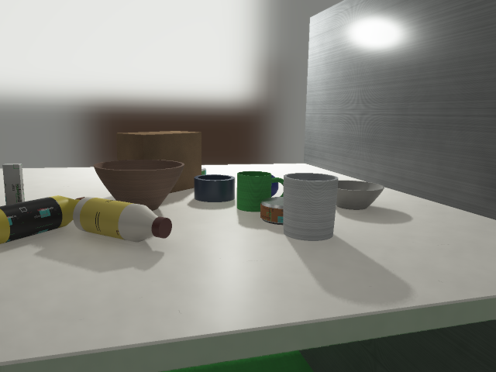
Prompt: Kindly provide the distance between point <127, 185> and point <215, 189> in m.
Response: Approximately 0.209 m.

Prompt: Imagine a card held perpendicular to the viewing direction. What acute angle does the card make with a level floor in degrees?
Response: Approximately 80°.

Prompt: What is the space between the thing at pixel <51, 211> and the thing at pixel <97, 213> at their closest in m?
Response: Approximately 0.031 m.

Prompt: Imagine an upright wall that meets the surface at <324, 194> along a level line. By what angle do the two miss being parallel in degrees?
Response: Approximately 1°.

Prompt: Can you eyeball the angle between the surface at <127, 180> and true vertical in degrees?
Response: Approximately 27°.

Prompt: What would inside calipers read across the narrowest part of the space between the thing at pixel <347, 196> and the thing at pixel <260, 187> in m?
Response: Approximately 0.081 m.

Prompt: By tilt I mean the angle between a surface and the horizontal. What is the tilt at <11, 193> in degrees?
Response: Approximately 90°.

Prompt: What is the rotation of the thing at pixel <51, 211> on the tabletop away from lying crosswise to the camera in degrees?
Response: Approximately 63°.

